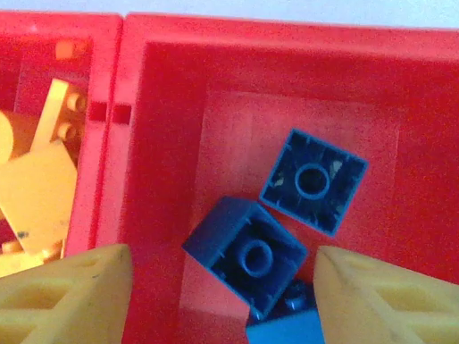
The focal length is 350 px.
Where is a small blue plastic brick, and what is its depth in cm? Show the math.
Position in the image: (239, 241)
Endpoints: (221, 281), (276, 221)
Apparent span = sqrt((276 - 221)**2 + (281 - 221)**2) = 81 px
Actual span ~ 3.3 cm
Depth = focal length * actual span / apparent span = 350 * 3.3 / 81 = 14.3 cm
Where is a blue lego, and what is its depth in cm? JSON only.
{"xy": [293, 326], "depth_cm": 14.2}
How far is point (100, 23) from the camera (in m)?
0.120
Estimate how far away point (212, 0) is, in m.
0.195
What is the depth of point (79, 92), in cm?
18.0
